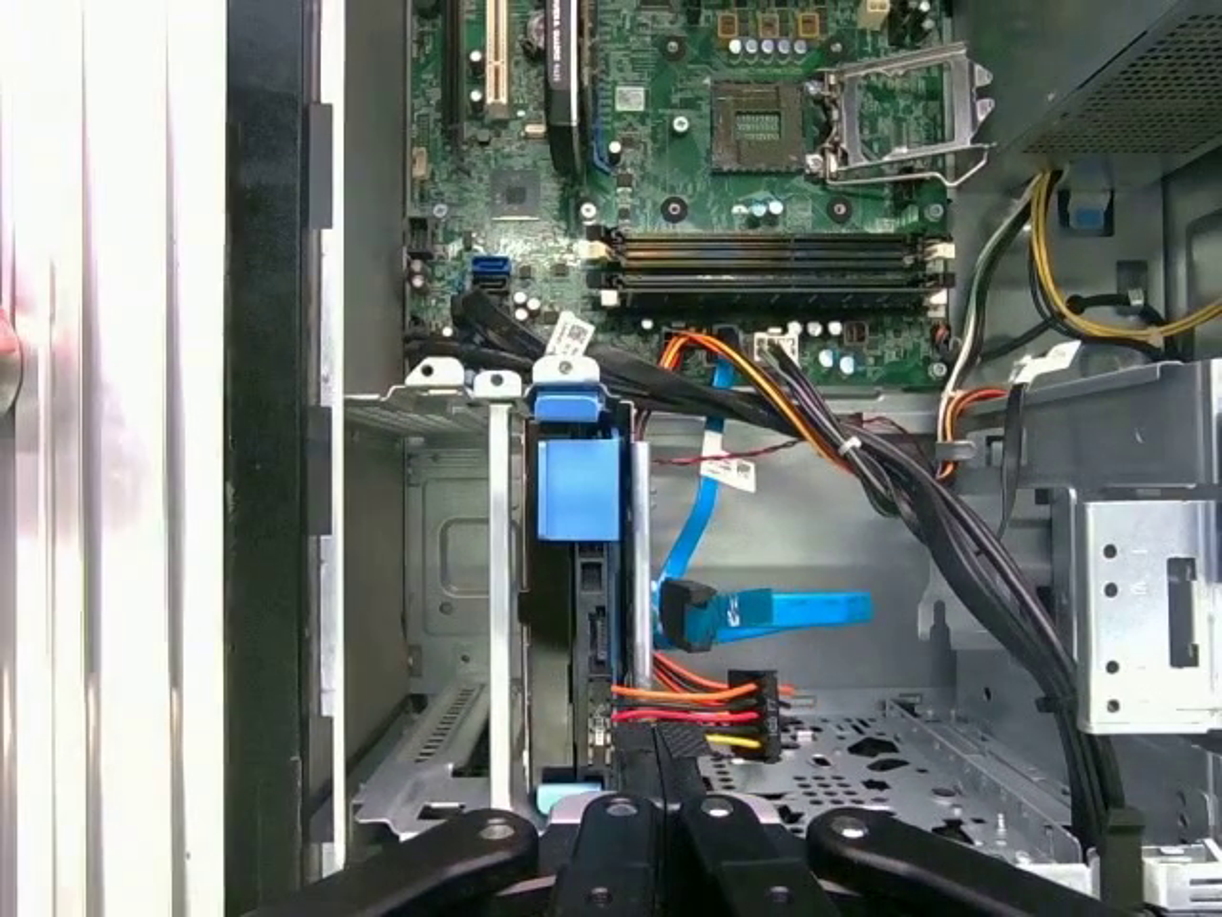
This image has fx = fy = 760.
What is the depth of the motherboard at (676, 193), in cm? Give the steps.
Actual size: about 24.1 cm
Edges: (409, 193), (946, 193)
Size in pixels = 946 - 409 = 537 px
Depth = focal length * actual size / size in pixels = 760 * 24.1 / 537 = 34.1 cm
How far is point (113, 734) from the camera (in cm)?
35.3
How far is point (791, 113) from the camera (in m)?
0.340
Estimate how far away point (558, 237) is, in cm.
33.9
